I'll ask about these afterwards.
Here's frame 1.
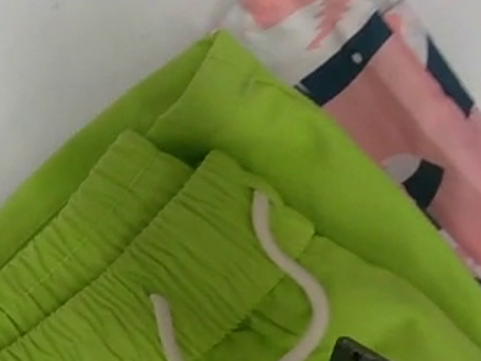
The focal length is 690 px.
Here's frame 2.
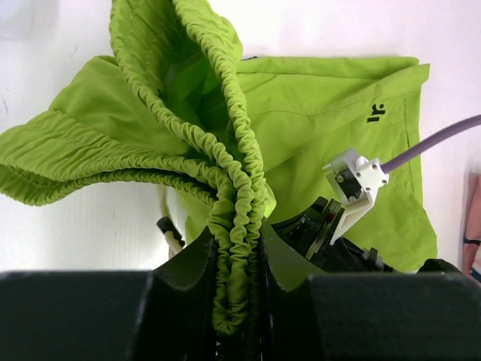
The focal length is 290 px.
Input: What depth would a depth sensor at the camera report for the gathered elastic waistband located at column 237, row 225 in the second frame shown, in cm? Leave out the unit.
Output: 10.6
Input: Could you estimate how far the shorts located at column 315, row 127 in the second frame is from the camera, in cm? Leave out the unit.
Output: 36.9
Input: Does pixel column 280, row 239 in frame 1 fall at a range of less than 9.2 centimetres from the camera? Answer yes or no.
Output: no
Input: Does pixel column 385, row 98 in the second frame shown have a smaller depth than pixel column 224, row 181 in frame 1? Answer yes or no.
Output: no
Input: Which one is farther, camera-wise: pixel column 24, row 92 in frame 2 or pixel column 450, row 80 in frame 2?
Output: pixel column 450, row 80 in frame 2
